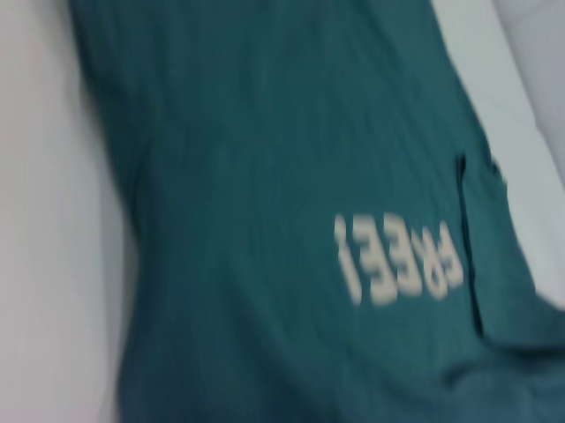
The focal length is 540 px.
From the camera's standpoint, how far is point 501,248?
514mm

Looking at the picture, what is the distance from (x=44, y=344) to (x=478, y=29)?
764 mm

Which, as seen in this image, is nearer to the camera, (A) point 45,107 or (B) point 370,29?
(A) point 45,107

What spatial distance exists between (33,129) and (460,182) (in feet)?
1.28

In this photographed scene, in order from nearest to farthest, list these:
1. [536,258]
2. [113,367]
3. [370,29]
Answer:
[113,367], [370,29], [536,258]

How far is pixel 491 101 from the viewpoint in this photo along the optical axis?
0.70 metres

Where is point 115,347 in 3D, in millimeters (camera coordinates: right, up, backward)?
(-63, -52, -210)

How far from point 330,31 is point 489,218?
0.24 metres

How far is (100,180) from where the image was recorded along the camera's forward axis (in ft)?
0.76

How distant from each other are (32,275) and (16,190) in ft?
0.11

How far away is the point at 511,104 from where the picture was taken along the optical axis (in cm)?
77.4

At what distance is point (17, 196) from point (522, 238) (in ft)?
1.76

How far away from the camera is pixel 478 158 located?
54.6cm

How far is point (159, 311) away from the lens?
21.8 centimetres

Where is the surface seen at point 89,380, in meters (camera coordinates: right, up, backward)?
(-0.068, -0.061, -0.199)

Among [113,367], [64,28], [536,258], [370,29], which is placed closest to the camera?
[113,367]

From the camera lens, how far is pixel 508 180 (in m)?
0.64

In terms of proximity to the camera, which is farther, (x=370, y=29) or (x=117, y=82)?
(x=370, y=29)

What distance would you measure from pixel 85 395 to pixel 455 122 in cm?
45.1

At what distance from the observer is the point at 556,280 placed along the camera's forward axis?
2.084 ft

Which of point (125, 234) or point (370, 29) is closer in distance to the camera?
point (125, 234)

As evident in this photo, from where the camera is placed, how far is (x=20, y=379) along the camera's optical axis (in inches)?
7.18

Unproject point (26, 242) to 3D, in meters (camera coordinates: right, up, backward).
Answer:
(-0.092, -0.010, -0.199)
